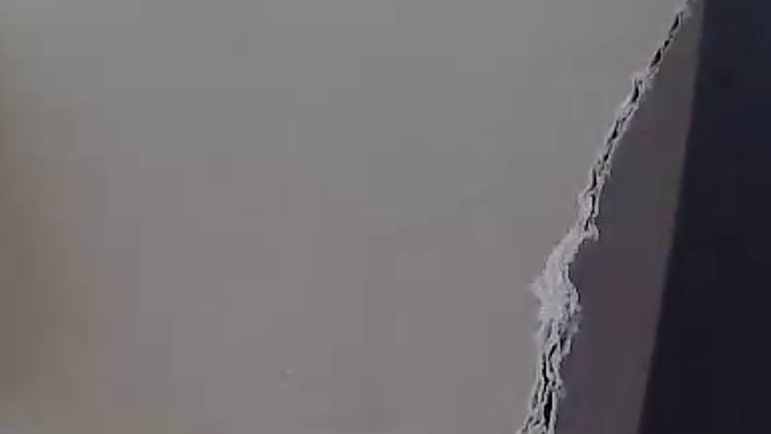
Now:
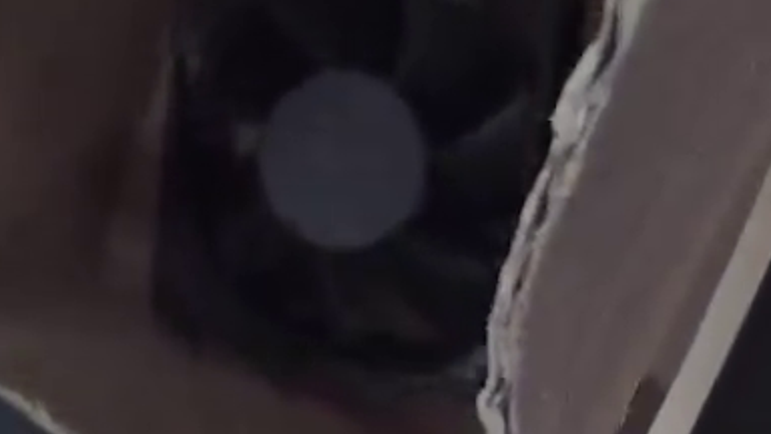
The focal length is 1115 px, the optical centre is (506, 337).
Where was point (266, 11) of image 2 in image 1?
out of view
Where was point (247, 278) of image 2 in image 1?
out of view
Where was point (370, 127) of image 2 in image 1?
out of view
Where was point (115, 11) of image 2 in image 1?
out of view
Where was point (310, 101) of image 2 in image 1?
out of view
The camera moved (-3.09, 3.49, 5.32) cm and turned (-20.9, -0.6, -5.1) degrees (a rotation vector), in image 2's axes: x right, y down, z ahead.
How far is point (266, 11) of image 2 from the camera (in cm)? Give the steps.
Match in image 1: out of view, so can't triangulate
Depth by eye: about 24.5 cm
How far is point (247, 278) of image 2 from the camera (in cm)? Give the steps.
Match in image 1: out of view, so can't triangulate
Depth by eye: about 26.5 cm
